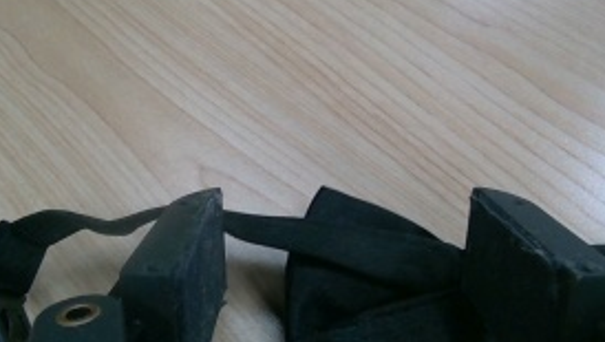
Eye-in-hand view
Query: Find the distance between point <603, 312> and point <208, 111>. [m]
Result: 0.122 meters
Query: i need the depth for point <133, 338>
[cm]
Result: 6.5 centimeters
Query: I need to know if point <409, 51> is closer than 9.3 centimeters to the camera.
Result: No
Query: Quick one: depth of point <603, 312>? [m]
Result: 0.065 meters
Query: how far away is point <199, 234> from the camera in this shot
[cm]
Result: 8.0 centimeters
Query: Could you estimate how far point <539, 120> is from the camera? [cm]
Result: 16.3 centimeters
